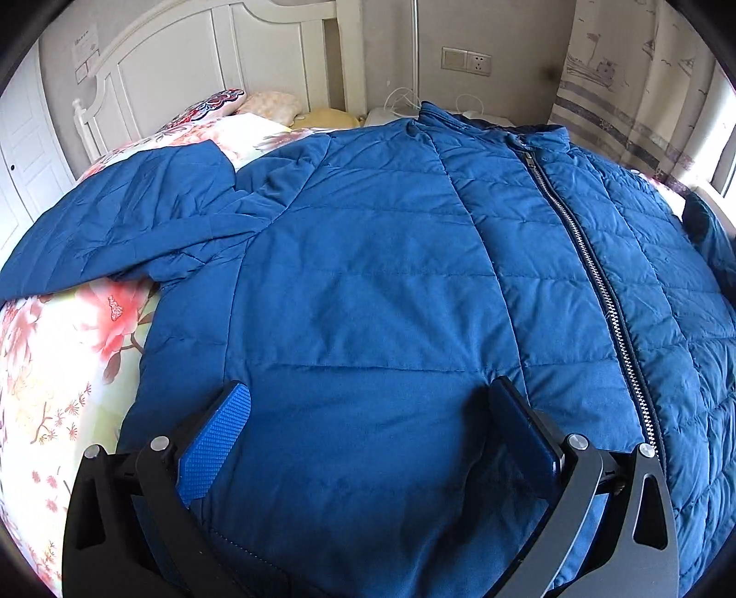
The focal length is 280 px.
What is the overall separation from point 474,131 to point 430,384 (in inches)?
11.11

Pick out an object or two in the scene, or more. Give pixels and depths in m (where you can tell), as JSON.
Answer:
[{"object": "white headboard", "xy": [207, 55]}, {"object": "floral bedspread", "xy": [54, 368]}, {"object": "wall socket", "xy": [467, 59]}, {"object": "large blue quilted jacket", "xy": [390, 275], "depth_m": 0.148}, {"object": "curtain", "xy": [635, 83]}]

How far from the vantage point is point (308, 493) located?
90mm

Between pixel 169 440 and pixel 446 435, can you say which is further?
pixel 446 435

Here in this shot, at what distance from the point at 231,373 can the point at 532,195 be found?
0.802 feet

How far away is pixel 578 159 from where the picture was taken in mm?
219

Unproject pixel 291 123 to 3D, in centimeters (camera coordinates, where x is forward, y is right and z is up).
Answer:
(70.4, -23.0, 55.0)

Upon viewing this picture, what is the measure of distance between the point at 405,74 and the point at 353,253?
2.946 ft

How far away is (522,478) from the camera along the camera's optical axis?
3.43 inches

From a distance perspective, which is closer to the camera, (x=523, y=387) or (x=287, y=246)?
(x=523, y=387)

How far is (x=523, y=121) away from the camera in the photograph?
745 millimetres

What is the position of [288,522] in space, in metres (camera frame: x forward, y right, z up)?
(0.082, -0.031, -0.081)

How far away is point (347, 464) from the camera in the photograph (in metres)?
0.097

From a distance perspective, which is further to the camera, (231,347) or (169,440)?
(231,347)

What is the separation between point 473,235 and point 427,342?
8.2cm

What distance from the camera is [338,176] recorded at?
0.206 m

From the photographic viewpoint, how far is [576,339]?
4.75 inches

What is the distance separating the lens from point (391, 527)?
8.1 centimetres
